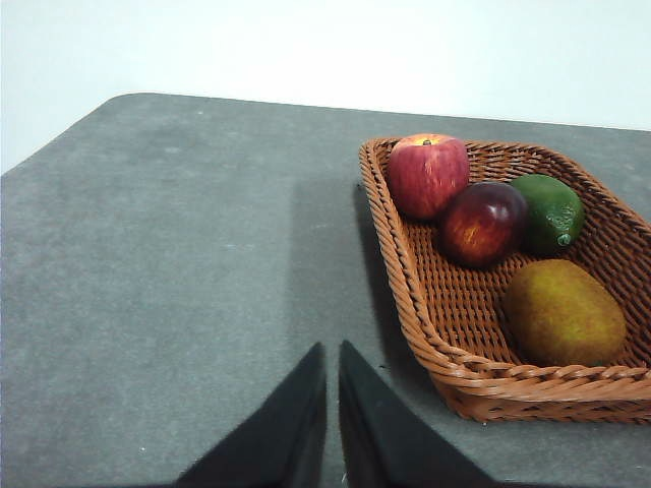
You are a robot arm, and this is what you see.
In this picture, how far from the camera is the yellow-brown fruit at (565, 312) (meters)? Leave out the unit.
0.252
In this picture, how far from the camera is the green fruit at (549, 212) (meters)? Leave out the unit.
0.346
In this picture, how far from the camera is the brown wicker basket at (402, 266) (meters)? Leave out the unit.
0.262
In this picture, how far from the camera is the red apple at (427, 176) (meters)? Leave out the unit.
0.368
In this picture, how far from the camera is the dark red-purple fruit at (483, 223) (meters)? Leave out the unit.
0.324
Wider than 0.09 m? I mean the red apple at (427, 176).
No
